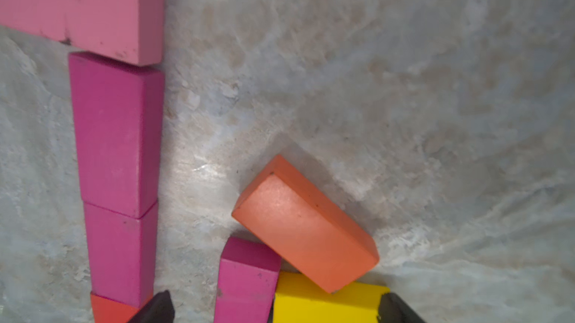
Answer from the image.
how far left-right is the orange block at pixel (305, 226) relative to the hand
Give it in mm.
Answer: 10 mm right.
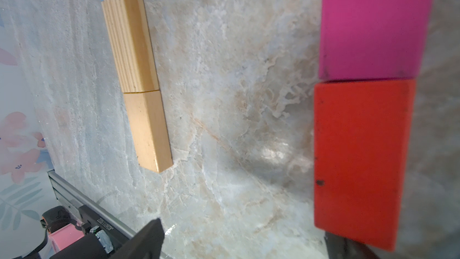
how far left-right is the red block at pixel (358, 160) relative to the hand
Give it in mm.
Answer: 40 mm right.
